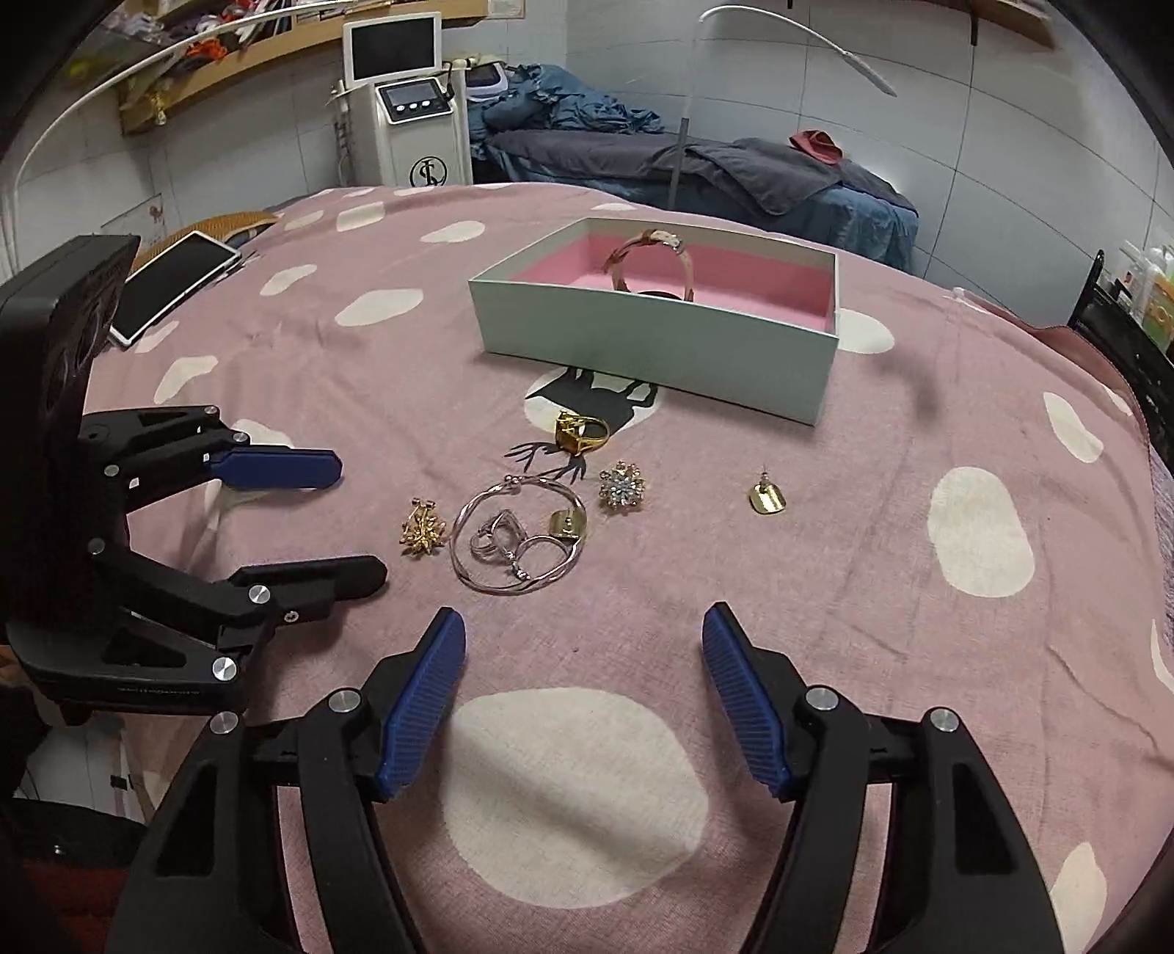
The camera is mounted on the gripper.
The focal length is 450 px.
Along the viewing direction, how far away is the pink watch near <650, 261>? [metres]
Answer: Around 0.314m.
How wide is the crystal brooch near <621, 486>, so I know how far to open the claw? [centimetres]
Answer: That'd be about 1.7cm.
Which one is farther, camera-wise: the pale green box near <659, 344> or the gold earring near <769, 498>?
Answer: It would be the pale green box.
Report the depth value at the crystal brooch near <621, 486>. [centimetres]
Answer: Around 16.7cm.
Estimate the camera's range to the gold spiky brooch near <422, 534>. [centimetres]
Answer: The camera is 16.0cm from the gold spiky brooch near <422, 534>.
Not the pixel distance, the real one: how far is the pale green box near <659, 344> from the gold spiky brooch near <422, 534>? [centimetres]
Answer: Looks like 13.7cm.
